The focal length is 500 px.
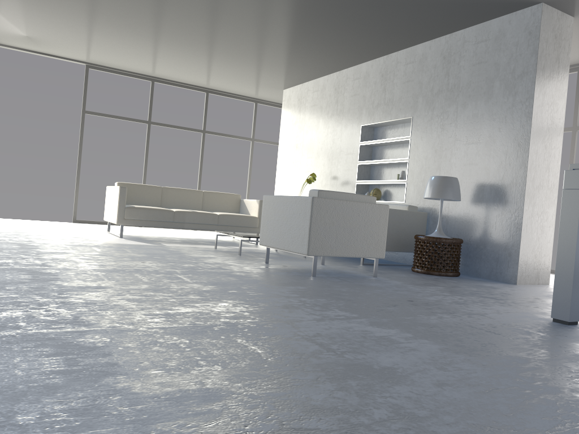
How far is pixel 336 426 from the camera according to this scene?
1.11 metres

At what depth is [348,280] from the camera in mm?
3690

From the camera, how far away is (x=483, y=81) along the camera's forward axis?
193 inches

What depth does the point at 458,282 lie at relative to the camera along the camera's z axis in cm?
423

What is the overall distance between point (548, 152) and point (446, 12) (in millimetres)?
1626

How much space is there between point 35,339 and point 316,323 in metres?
1.08

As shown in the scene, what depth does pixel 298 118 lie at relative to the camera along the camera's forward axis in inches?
312

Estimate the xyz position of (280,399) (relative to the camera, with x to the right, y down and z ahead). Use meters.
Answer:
(-0.02, 0.45, 1.24)

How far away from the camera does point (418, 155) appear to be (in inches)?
220

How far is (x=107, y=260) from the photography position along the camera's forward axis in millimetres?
3646

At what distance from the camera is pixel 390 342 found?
192 cm

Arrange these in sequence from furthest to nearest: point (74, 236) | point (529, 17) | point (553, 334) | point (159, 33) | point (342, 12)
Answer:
point (159, 33) > point (74, 236) > point (342, 12) > point (529, 17) > point (553, 334)

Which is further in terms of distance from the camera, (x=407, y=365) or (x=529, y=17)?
(x=529, y=17)

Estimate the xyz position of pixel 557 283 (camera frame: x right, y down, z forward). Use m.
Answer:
(1.44, 0.36, 2.69)

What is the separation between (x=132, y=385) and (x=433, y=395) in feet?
2.61

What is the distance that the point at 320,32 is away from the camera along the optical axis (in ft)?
18.4

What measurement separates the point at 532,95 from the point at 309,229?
2.44 metres

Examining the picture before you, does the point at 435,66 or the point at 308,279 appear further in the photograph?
the point at 435,66

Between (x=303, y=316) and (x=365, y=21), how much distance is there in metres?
3.91

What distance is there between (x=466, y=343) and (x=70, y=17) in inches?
228

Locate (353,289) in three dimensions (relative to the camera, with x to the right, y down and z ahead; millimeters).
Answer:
(419, 471, 3276)

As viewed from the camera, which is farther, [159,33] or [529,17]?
[159,33]

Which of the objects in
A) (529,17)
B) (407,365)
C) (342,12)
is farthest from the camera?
(342,12)
